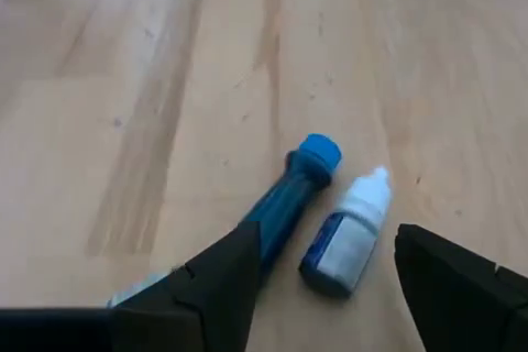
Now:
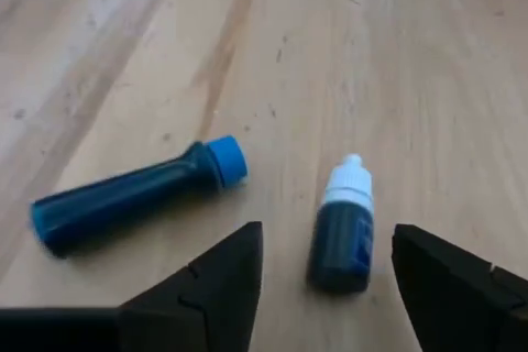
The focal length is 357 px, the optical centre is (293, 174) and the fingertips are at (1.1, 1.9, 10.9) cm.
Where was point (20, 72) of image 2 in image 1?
[105, 88]
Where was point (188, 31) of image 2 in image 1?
[234, 24]
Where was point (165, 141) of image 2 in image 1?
[246, 120]
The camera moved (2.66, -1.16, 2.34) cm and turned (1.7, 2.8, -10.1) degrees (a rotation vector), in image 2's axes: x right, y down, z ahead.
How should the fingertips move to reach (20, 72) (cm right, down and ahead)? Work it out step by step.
Same point in image 1: (105, 88)
Lens distortion: small
Corrected for the turn = (105, 88) rotated by (-1.7, -2.8, 10.1) degrees = (101, 63)
Disparity in x = 101 - 20 = 81 px
Pixels from centre = 101 - 293 = -192 px
Depth = (focal length * move right - pixels from centre * move ahead) / disparity = (357 * 2.66 - (-192) * 2.34) / 81 = (949.62 - (-449.28)) / 81 = 1398.9 / 81 = 17.3 cm
Right of the camera: about -13.4 cm
Down from the camera: about -5.0 cm
Offset = (right, down, depth) - fingertips = (-13.4, -5.0, 17.3) - (1.1, 1.9, 10.9) = (-14.5, -6.9, 6.4) cm
Between the fingers? no
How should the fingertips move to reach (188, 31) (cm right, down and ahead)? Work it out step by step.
Same point in image 1: (234, 24)
Lens distortion: small
Corrected for the turn = (234, 24) rotated by (-1.7, -2.8, 10.1) degrees = (243, 26)
Disparity in x = 243 - 188 = 55 px
Pixels from centre = 243 - 293 = -50 px
Depth = (focal length * move right - pixels from centre * move ahead) / disparity = (357 * 2.66 - (-50) * 2.34) / 55 = (949.62 - (-117)) / 55 = 1066.62 / 55 = 19.4 cm
Right of the camera = (x - centre x) * depth / focal length = (188 - 293) * 19.4 / 357 = -5.7 cm
Down from the camera = (y - centre y) * depth / focal length = (31 - 174) * 19.4 / 357 = -7.8 cm
Offset = (right, down, depth) - fingertips = (-5.7, -7.8, 19.4) - (1.1, 1.9, 10.9) = (-6.8, -9.7, 8.5) cm
Between the fingers? no
